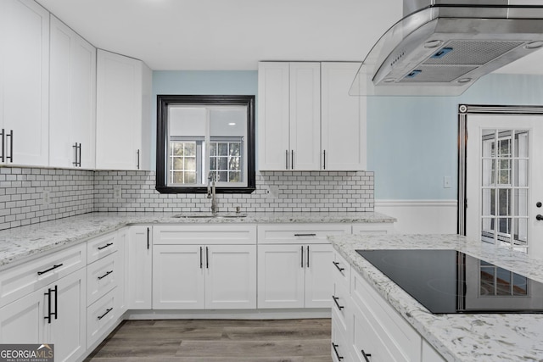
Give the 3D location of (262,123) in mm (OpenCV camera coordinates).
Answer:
(-88, -567, 3172)

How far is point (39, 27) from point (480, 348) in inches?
113

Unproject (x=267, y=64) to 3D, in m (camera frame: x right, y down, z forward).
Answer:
(-0.04, -1.14, 3.17)

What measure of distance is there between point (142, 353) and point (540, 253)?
4012 millimetres

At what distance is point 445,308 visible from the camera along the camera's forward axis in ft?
3.06

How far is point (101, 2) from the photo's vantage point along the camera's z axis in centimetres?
216

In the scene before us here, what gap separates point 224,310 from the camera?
3.01 m

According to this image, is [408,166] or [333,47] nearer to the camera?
[333,47]

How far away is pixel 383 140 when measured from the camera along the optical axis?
11.5ft

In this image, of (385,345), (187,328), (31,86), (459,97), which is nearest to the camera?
(385,345)

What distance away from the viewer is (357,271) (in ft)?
4.90

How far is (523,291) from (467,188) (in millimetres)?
2750

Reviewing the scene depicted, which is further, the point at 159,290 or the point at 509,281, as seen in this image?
the point at 159,290

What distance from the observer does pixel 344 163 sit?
3213 mm

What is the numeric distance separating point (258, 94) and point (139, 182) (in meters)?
1.57

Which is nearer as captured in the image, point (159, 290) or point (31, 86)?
point (31, 86)

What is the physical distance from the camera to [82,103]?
2768 mm

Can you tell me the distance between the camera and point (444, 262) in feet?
4.79

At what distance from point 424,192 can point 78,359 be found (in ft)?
11.2

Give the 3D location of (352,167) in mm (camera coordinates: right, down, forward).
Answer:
(807, -135, 3213)

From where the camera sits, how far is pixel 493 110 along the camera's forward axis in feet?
11.4

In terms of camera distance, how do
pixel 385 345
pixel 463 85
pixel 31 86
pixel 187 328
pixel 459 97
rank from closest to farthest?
pixel 385 345
pixel 463 85
pixel 31 86
pixel 187 328
pixel 459 97

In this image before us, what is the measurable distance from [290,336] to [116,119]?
8.28 feet
